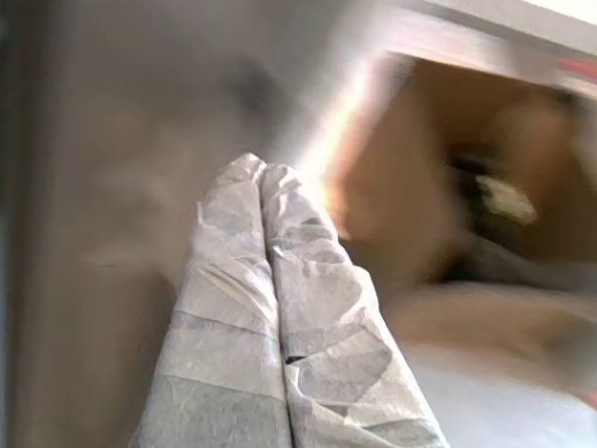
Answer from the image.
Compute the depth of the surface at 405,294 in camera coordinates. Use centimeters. 133 centimeters
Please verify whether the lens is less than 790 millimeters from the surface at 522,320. No
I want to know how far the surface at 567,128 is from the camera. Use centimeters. 153 centimeters
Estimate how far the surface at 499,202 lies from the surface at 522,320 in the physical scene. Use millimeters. 360 millimeters
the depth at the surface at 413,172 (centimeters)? 131 centimeters
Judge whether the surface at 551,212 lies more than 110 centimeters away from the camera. Yes
